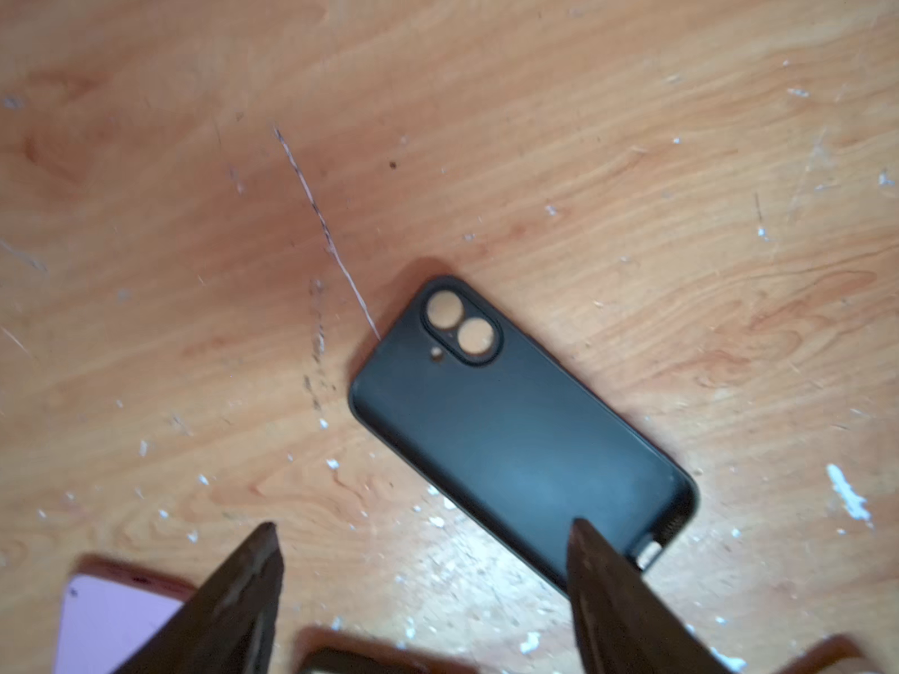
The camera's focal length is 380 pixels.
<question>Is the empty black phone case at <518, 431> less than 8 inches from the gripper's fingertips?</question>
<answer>yes</answer>
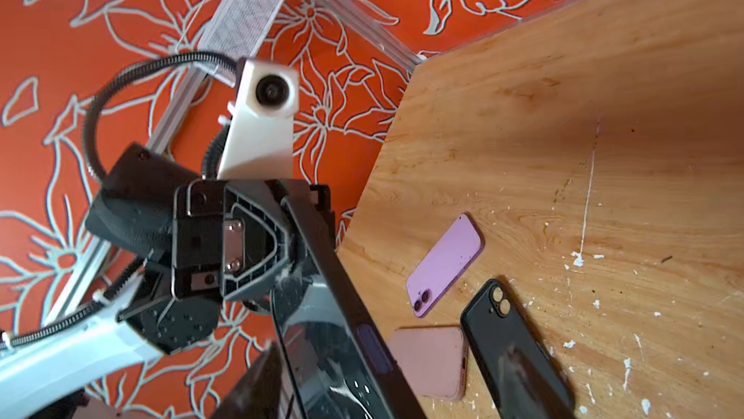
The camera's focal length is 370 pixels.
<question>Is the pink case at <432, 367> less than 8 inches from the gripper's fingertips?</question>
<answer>no</answer>
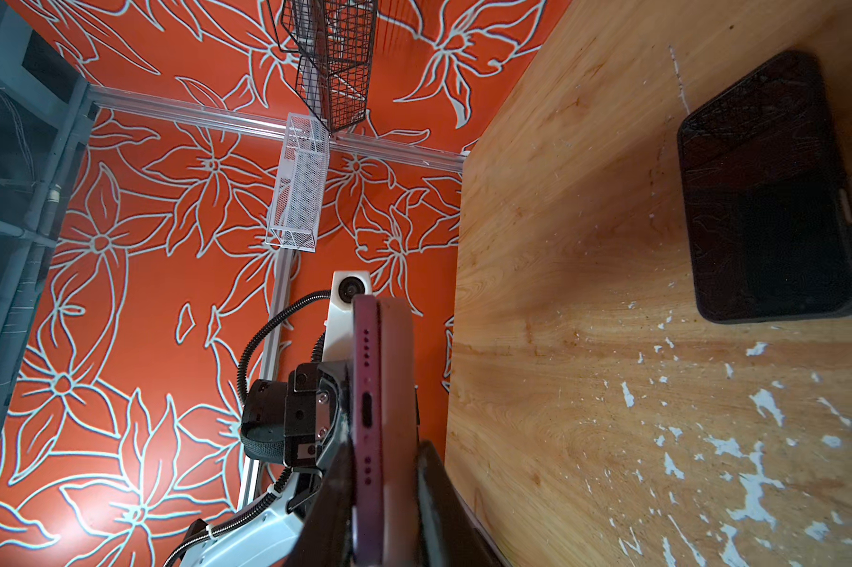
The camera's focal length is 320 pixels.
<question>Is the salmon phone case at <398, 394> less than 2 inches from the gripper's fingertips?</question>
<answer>yes</answer>
